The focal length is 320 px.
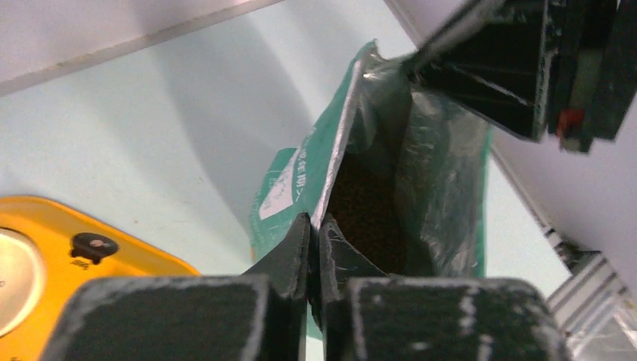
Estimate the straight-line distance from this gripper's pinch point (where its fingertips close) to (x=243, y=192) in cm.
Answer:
36.1

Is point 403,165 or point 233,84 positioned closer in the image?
point 403,165

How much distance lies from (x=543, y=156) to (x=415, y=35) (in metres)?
0.347

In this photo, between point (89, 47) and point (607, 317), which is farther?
point (607, 317)

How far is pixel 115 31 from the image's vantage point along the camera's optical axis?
0.487 metres

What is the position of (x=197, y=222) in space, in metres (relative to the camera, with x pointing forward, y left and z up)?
(0.466, 0.178, -0.060)

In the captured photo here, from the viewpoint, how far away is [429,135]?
205mm

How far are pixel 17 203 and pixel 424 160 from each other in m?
0.496

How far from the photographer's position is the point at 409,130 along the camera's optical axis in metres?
0.213

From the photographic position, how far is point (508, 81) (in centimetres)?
13.4

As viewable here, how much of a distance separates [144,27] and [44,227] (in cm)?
32.9

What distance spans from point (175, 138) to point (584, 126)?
49.2cm

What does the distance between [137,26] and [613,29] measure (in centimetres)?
58.8

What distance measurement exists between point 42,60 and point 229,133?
11.09 inches

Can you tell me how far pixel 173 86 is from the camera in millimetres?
509

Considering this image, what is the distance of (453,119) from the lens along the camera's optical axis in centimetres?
19.3

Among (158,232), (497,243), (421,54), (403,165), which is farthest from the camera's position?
(497,243)

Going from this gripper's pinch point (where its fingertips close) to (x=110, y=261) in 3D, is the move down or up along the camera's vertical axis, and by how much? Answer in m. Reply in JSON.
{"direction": "down", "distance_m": 0.080}

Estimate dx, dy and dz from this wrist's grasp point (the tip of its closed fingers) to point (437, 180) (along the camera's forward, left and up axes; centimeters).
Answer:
(5.9, -7.8, 1.8)

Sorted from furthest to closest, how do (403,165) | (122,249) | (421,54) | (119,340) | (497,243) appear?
1. (497,243)
2. (122,249)
3. (403,165)
4. (421,54)
5. (119,340)

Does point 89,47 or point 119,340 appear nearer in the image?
point 119,340

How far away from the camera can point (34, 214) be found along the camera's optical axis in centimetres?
39.4

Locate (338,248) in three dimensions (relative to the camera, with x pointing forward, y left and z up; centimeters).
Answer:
(9.9, -0.5, -2.1)

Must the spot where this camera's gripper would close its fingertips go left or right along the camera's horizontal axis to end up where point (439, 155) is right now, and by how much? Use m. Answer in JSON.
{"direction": "right", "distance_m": 0.078}

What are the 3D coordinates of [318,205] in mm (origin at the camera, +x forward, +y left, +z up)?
(129, 1, -10)

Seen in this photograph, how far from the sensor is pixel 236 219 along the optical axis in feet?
1.573

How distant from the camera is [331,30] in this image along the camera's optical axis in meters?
0.604
